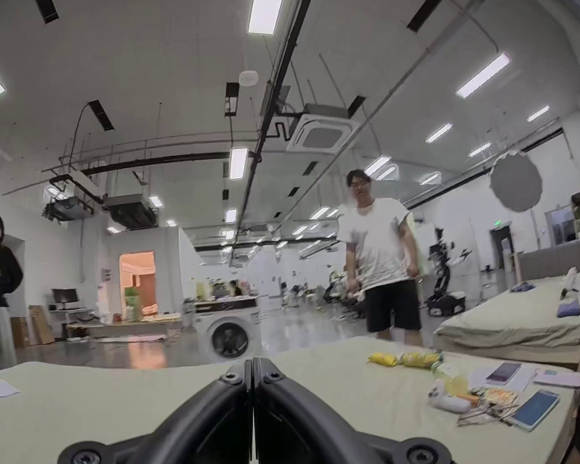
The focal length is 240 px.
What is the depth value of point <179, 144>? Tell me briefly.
The z-distance from the camera to point <179, 144> is 6.00 metres.
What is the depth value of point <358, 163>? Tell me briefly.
The z-distance from the camera to point <358, 163> is 8.27 metres.
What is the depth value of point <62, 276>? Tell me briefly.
The z-distance from the camera to point <62, 276> is 4.14 metres.
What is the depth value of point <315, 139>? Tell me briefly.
The z-distance from the camera to point <315, 139> is 4.02 metres.
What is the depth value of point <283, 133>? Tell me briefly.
The z-distance from the camera to point <283, 133> is 4.54 metres.
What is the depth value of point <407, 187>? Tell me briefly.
The z-distance from the camera to point <407, 187> is 10.42 metres.
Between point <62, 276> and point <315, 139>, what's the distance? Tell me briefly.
As the crow flies, point <62, 276> to point <315, 139> is 6.83 metres.
